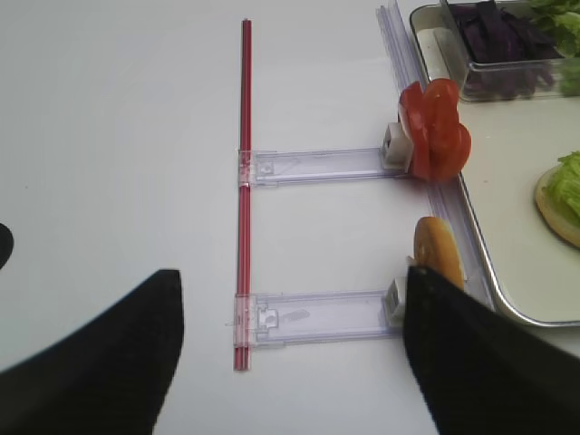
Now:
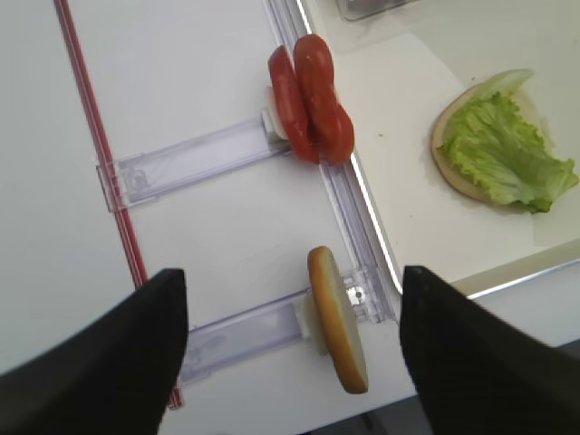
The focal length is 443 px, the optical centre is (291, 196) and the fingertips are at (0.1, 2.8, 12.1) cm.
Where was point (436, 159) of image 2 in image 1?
[539, 206]
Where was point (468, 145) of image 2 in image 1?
[572, 186]
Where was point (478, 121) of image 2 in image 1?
out of view
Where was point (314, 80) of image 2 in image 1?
[438, 110]
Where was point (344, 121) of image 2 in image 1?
[464, 133]
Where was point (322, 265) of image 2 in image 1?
[437, 227]
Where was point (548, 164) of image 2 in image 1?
out of view
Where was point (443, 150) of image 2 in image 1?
[549, 190]
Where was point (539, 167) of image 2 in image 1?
out of view
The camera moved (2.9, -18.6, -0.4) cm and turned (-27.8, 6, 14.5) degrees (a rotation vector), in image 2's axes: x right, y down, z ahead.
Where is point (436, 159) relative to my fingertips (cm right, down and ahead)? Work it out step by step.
Match in image 1: (539, 206)
Lens distortion: small
With the camera's turn undone = (539, 206) rotated by (27.8, -6, -14.5) degrees = (478, -84)
Shift in y = -84 - 159 = -243 px
Pixels from centre = -84 - 196 = -280 px
Depth = (focal length × move down - pixels from centre × move ahead) / shift = (443 × (-18.6) - (-280) × (-0.4)) / (-243) = (-8239.8 - 112) / (-243) = -8351.8 / (-243) = 34.4 cm
Right of the camera = (x - centre x) × depth / focal length = (436 - 291) × 34.4 / 443 = 11.3 cm
Down from the camera = (y - centre y) × depth / focal length = (159 - 196) × 34.4 / 443 = -2.9 cm
From the fingertips = (right, down, depth) - fingertips = (11.3, -2.9, 34.4) - (0.1, 2.8, 12.1) = (11.2, -5.7, 22.3) cm
Between the fingers? no
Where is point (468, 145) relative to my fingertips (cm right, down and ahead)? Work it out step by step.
Match in image 1: (572, 186)
Lens distortion: small
With the camera's turn undone = (572, 186) rotated by (27.8, -6, -14.5) degrees = (512, -118)
Shift in y = -118 - 145 = -263 px
Pixels from centre = -118 - 196 = -314 px
Depth = (focal length × move down - pixels from centre × move ahead) / shift = (443 × (-18.6) - (-314) × (-0.4)) / (-263) = (-8239.8 - 125.6) / (-263) = -8365.4 / (-263) = 31.8 cm
Right of the camera = (x - centre x) × depth / focal length = (468 - 291) × 31.8 / 443 = 12.7 cm
Down from the camera = (y - centre y) × depth / focal length = (145 - 196) × 31.8 / 443 = -3.7 cm
From the fingertips = (right, down, depth) - fingertips = (12.7, -3.7, 31.8) - (0.1, 2.8, 12.1) = (12.6, -6.5, 19.7) cm
Between the fingers? no
